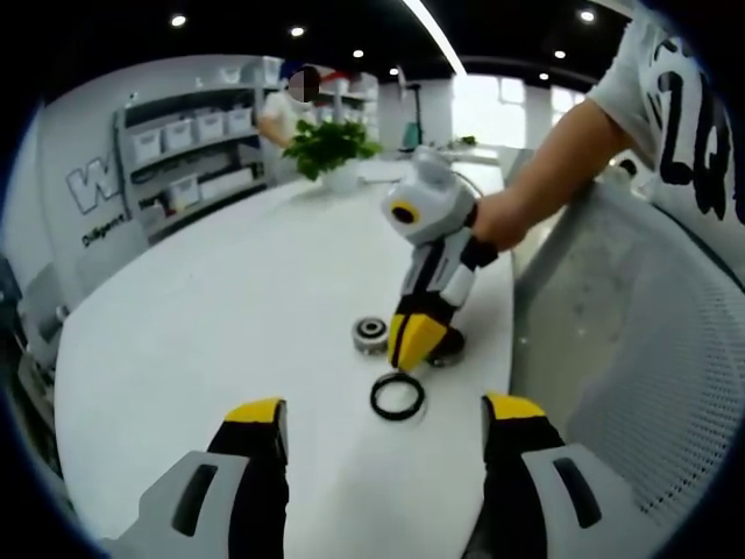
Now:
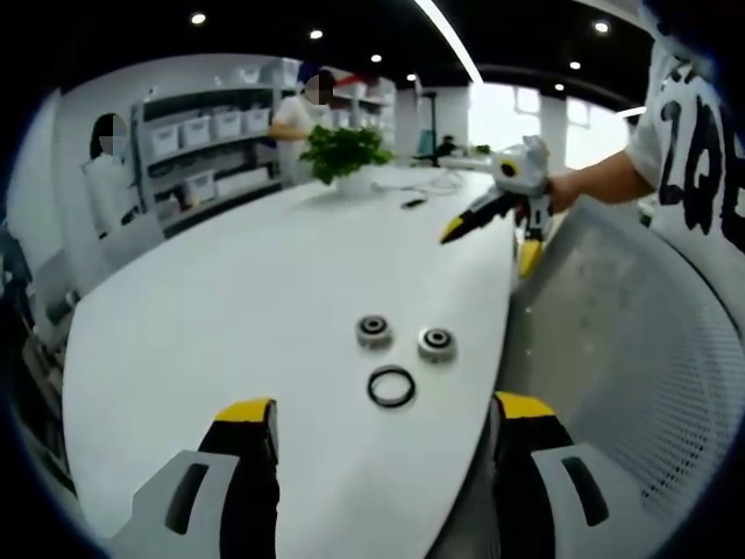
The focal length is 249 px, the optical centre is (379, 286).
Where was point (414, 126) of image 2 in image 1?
[399, 119]
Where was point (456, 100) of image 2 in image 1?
[440, 92]
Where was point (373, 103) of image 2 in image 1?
[355, 98]
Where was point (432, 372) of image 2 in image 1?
[440, 377]
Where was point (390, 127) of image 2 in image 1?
[374, 122]
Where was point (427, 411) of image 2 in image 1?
[439, 421]
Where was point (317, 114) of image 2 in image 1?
[301, 111]
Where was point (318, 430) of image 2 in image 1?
[320, 450]
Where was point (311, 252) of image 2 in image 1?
[299, 251]
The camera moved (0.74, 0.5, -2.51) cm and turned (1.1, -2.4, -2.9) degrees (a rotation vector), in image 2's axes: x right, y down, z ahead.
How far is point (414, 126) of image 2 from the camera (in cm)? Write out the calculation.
Same point in image 1: (399, 119)
Lens distortion: too large to triangulate
Depth by eye ≈ 384.4 cm
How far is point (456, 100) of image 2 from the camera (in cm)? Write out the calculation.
Same point in image 1: (440, 92)
Lens distortion: too large to triangulate
Depth by eye ≈ 362.9 cm
